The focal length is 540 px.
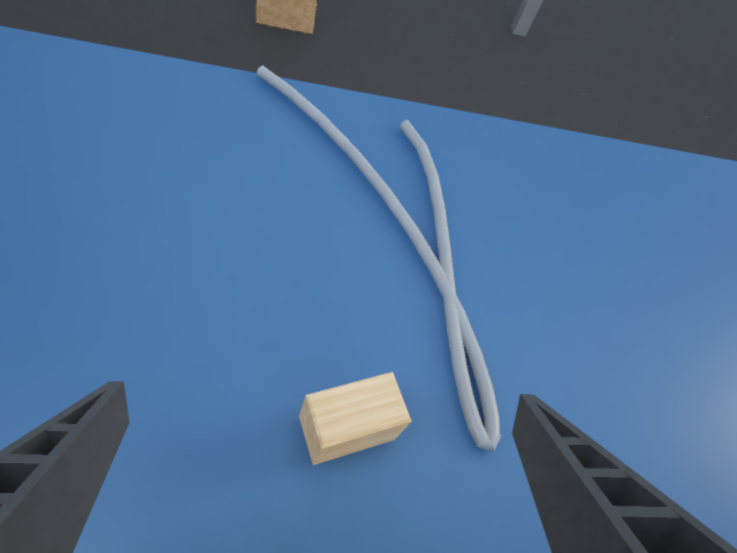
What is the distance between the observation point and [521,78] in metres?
1.83

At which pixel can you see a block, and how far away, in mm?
[352,417], 179 mm

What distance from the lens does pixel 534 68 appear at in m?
1.88

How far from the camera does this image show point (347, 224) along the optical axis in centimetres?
25.2

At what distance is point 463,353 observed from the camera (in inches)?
8.79

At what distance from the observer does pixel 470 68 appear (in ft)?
5.92

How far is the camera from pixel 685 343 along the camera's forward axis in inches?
10.08

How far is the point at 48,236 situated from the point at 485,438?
0.19m

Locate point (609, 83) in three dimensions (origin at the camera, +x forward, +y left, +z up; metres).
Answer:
(1.919, -0.846, 0.677)

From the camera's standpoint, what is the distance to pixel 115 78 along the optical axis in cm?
27.0

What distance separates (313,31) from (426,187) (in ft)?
5.43

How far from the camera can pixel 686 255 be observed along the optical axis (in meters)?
0.29

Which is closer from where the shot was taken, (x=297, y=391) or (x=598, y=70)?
(x=297, y=391)

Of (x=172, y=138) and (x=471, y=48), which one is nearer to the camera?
(x=172, y=138)

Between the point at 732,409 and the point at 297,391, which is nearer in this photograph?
the point at 297,391

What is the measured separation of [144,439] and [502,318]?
0.503 ft

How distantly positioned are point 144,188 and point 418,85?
1.59 meters

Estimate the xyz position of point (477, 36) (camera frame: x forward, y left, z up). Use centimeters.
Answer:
(190.8, -38.1, 84.3)
